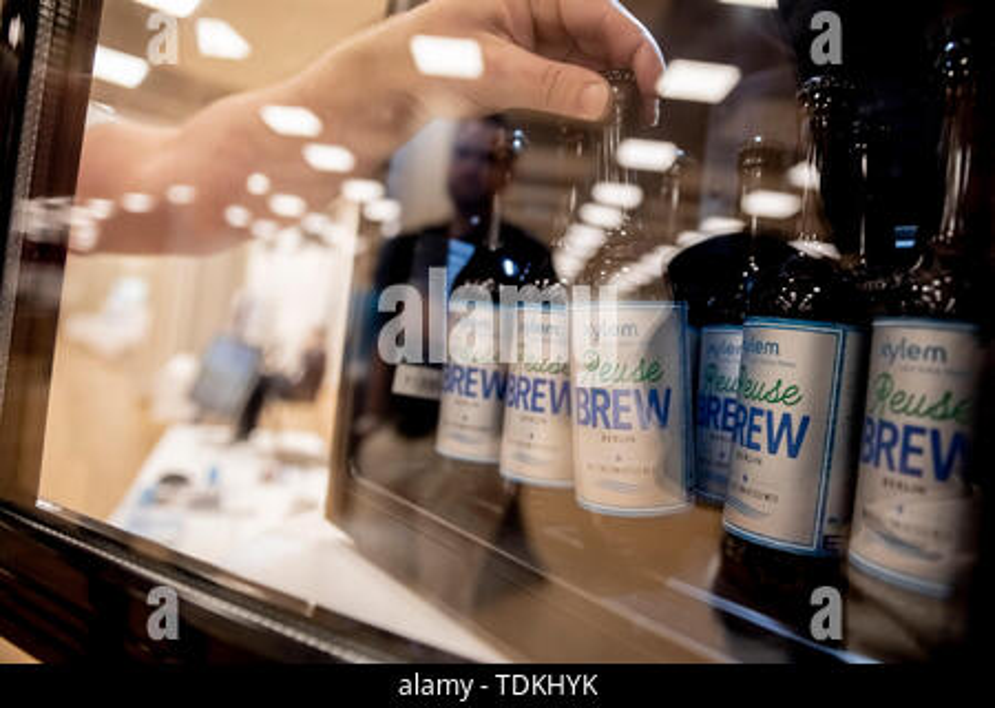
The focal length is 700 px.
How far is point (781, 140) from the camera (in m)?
0.40
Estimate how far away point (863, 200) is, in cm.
37.4
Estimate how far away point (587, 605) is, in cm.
34.3
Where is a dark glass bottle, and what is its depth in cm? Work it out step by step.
Position in the image: (929, 375)
Opposite edges: (907, 587), (969, 38)
Apparent size = √((969 - 907)² + (587 - 38)²) = 552 px
Actual size ≈ 22.0 cm
Distance from the camera = focal length × actual size / apparent size = 700 × 22.0 / 552 = 27.9 cm
